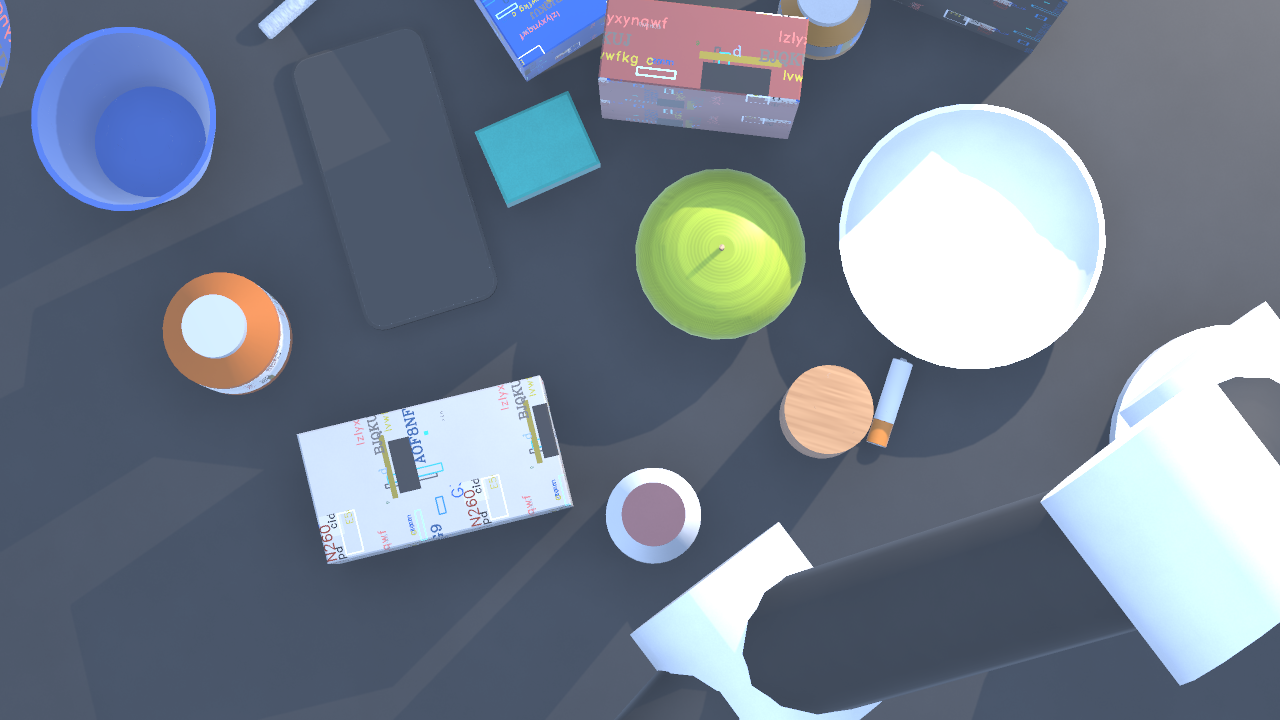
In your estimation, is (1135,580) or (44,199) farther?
(44,199)

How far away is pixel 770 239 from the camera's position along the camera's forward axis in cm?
210.3

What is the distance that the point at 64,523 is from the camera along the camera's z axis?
2169 mm

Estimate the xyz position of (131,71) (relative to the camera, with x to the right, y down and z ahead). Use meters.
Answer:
(-0.252, -0.143, 2.141)

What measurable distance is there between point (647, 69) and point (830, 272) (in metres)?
0.214

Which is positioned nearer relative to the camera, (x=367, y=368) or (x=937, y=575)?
(x=937, y=575)

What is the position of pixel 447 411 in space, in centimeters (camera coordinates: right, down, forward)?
(-9.3, 2.5, 209.7)

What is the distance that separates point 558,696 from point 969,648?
1.109 ft

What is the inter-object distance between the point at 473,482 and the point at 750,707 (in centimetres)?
18.9

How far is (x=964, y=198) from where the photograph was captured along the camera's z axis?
2.172 meters

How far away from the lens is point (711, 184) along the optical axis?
6.927ft

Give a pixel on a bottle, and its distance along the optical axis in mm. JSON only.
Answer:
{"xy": [653, 515], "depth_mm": 2025}

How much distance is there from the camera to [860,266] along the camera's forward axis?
2149mm

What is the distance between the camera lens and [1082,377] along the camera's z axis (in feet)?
7.124

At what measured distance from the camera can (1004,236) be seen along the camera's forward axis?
85.46 inches

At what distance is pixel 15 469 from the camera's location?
85.43 inches

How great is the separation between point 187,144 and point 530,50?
188 mm

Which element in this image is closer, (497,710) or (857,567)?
(857,567)
